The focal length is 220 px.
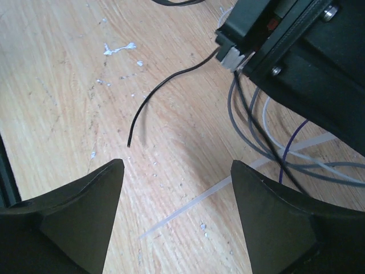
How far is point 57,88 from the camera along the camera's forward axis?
0.26 meters

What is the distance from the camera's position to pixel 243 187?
0.408 ft

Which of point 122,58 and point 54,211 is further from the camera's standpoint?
point 122,58

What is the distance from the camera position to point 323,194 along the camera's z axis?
165 mm

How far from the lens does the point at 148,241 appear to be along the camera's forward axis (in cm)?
20.5

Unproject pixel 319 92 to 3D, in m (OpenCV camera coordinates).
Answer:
(0.065, -0.022, 0.107)

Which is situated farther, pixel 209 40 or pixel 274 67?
pixel 209 40

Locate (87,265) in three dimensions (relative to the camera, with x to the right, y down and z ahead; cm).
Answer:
(-4.1, 5.4, 9.5)

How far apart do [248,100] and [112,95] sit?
0.14 meters

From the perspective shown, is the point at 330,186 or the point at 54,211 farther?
the point at 330,186

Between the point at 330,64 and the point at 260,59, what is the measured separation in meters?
0.03

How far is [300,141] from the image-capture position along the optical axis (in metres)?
0.17

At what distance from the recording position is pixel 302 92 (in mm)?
110

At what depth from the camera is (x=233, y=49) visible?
0.09m

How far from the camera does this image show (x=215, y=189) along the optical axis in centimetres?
19.1

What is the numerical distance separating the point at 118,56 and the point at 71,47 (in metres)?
0.07

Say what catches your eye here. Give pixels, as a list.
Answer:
- translucent zip-tie strap [209,193]

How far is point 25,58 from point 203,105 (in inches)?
9.82
